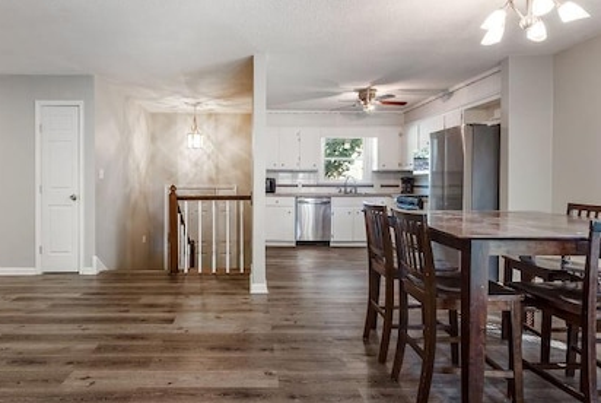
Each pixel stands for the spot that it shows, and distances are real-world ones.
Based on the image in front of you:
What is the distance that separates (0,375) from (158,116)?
587 cm

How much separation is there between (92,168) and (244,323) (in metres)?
2.93

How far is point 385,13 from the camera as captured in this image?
10.7ft

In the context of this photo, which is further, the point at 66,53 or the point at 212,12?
the point at 66,53

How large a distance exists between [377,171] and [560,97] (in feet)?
10.9

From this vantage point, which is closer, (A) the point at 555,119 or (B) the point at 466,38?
(B) the point at 466,38

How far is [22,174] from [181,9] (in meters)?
3.19

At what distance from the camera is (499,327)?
3420mm

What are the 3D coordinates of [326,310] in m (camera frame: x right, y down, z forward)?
(0.20, 0.94, 3.74)

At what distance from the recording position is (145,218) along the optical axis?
23.2ft

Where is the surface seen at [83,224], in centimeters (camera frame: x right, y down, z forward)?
(-266, 28, 485)

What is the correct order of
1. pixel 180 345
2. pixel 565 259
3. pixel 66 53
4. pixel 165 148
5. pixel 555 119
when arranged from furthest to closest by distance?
pixel 165 148, pixel 555 119, pixel 66 53, pixel 565 259, pixel 180 345

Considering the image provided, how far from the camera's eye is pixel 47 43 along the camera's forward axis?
11.7 feet

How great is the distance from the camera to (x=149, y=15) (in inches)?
120

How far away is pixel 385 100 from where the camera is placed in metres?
6.39

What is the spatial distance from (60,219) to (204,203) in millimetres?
2973

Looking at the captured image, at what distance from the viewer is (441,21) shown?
3445 millimetres

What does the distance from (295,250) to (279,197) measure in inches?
35.9

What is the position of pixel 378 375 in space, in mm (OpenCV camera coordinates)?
(428, 995, 2507)

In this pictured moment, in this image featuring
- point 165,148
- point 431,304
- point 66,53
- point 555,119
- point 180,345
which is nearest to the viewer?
point 431,304

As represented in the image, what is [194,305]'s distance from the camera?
3.71 m

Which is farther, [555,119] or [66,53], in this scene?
[555,119]

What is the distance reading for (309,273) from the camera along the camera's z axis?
5.15 meters
